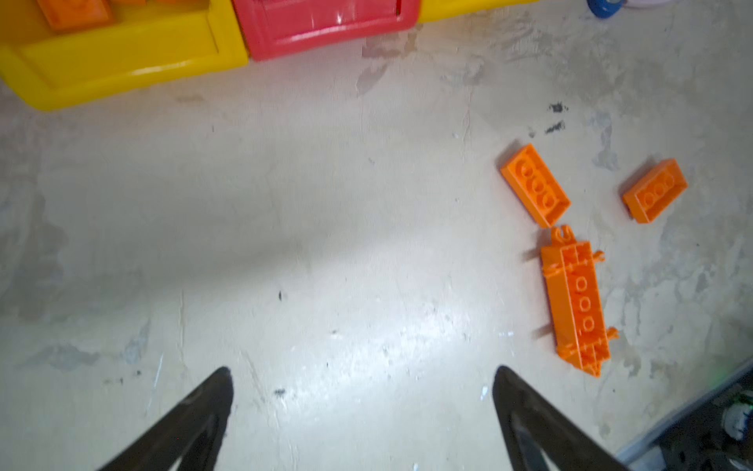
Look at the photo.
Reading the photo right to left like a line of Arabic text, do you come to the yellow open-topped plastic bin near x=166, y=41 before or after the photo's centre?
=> after
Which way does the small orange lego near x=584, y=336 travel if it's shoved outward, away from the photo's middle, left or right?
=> right
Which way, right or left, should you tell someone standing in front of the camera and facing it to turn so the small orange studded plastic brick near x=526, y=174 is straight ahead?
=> left
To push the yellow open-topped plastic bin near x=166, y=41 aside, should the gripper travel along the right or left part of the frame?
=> left
